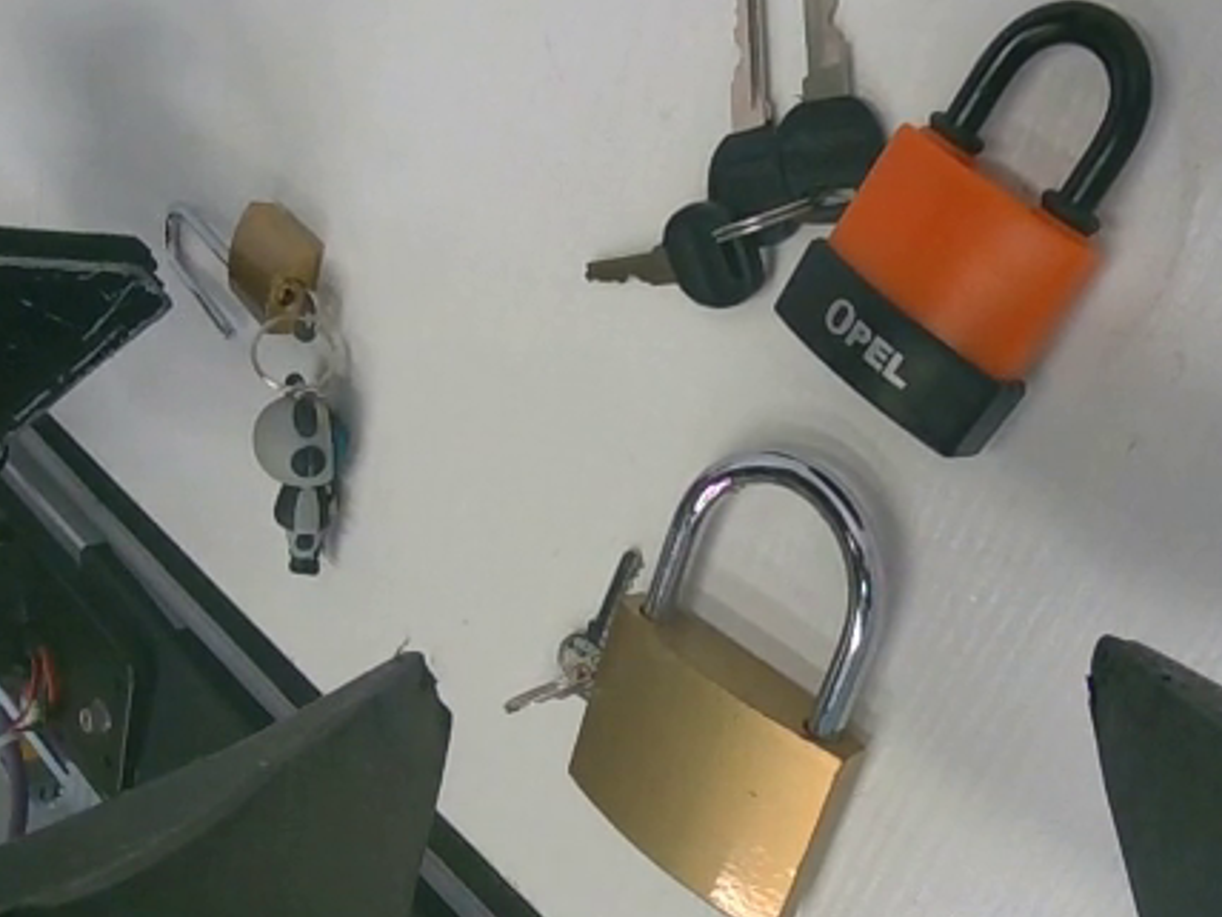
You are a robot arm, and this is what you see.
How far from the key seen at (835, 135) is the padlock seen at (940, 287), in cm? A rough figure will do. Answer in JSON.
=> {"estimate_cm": 4}
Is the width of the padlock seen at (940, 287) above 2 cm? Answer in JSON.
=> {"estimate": true}
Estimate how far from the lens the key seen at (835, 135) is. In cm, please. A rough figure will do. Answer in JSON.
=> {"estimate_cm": 21}
